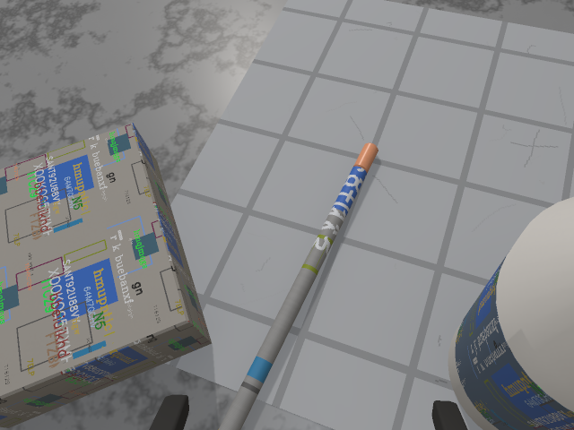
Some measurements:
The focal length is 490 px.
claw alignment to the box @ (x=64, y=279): left: 88 mm and up: 14 mm
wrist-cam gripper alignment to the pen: left: 6 mm and up: 1 mm
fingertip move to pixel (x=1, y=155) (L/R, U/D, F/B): left: 157 mm, up: 38 mm and forward: 129 mm
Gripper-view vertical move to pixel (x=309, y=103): up
